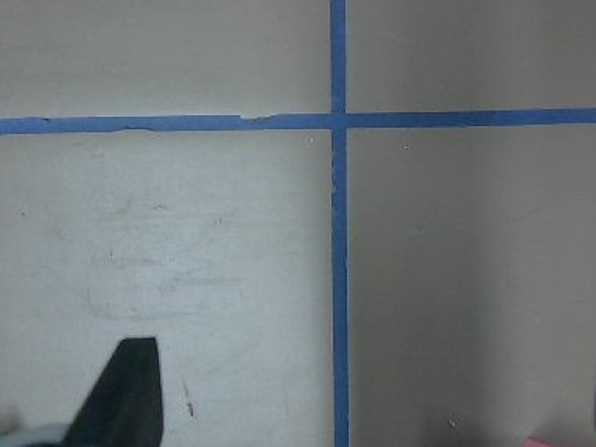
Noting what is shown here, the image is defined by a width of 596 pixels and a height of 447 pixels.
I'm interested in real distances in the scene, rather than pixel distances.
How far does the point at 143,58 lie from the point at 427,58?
182 mm

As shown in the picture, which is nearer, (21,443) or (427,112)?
(427,112)

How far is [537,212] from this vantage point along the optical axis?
0.48 metres

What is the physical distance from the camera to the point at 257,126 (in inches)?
18.59

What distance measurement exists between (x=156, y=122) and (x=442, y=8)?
0.20 metres

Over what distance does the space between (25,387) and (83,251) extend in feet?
0.34

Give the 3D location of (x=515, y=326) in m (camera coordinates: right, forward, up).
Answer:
(0.147, 0.491, -0.069)

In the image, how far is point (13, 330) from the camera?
50.3 cm

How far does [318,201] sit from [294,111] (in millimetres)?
61

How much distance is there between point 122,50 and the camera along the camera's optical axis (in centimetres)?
46.6

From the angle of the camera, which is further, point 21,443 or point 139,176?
point 21,443

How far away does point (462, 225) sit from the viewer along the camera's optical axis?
48.0 cm

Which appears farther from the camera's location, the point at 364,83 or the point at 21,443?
the point at 21,443

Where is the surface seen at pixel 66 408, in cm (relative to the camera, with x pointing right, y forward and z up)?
(-15.8, 51.1, -12.6)

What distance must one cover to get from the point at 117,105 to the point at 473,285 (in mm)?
263

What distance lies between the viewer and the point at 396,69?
463mm

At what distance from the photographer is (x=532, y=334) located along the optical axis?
1.612ft

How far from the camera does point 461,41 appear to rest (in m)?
0.46

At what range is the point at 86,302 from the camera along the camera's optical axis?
49.8 cm

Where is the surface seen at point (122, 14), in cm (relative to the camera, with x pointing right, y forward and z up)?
(-11.2, 46.2, 13.3)

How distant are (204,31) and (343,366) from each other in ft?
0.79
